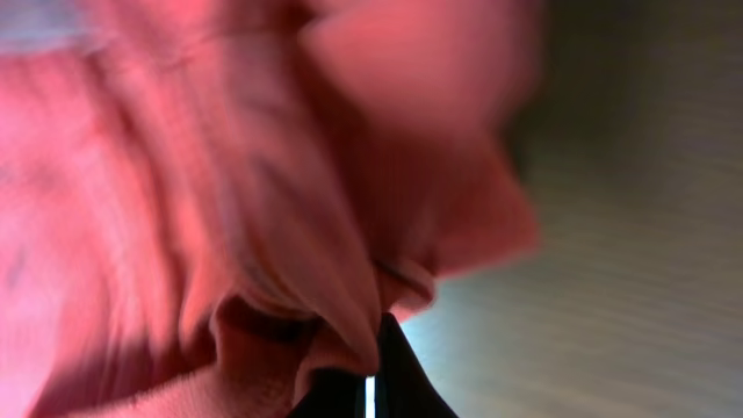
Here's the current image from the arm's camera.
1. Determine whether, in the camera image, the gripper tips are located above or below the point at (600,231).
below
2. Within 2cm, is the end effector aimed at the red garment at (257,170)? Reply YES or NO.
NO
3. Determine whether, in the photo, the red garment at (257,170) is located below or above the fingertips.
above
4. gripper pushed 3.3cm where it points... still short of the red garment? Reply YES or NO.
YES
